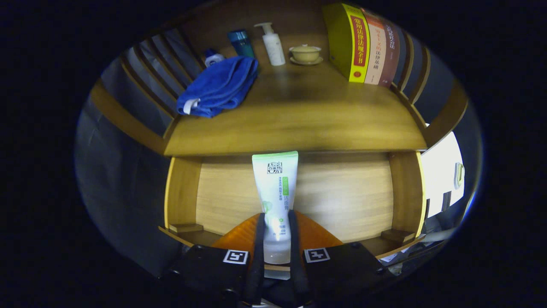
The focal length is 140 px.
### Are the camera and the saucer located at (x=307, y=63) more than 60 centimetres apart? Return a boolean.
False

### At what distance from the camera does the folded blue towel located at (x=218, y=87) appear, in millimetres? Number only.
216

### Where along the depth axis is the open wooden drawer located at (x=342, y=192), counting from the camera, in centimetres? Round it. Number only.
24

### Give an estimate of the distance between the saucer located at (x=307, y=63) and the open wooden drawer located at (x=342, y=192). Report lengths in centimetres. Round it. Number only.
37

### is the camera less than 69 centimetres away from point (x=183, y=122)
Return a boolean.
True

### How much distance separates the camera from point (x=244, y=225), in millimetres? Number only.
110

